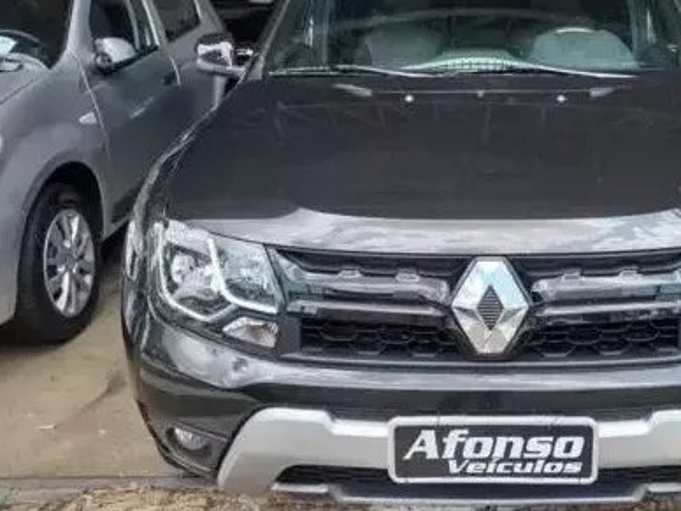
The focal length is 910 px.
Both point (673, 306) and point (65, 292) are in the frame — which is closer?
point (673, 306)

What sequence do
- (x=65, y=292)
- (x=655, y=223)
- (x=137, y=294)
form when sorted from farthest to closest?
(x=65, y=292), (x=137, y=294), (x=655, y=223)

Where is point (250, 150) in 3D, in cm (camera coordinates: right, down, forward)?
(-23, -27, 238)

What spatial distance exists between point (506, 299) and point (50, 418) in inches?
80.9

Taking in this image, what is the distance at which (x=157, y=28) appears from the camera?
4.85 metres

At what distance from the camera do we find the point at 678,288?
6.23 feet

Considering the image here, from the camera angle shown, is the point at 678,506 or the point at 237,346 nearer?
the point at 237,346

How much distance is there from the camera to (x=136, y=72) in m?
4.46

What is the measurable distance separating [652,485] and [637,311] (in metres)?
0.41

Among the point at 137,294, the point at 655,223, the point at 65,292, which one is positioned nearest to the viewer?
the point at 655,223

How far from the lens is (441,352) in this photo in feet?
6.52

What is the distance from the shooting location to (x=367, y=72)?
2.89 meters

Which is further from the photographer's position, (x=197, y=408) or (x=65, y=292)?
(x=65, y=292)

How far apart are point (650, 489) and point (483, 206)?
740mm

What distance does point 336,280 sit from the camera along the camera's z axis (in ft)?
6.53

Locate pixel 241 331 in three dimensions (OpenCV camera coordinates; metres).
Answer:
(-0.22, 0.17, 2.08)

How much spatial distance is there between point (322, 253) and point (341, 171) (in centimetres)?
28

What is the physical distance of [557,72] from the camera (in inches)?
110

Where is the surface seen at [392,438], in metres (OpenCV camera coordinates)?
(0.11, 0.39, 1.97)

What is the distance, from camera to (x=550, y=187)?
202 cm

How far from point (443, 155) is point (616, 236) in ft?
1.70

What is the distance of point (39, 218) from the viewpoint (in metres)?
3.61

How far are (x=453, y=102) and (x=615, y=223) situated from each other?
0.82 m
